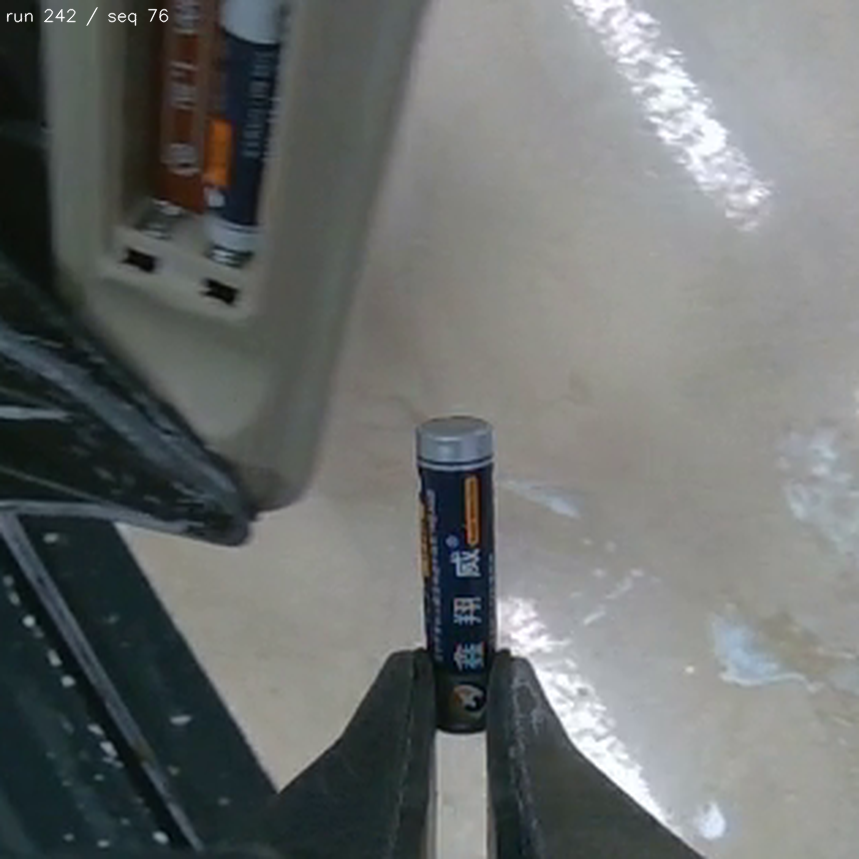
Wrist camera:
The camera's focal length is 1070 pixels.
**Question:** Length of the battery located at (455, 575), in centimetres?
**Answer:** 4.1 cm.

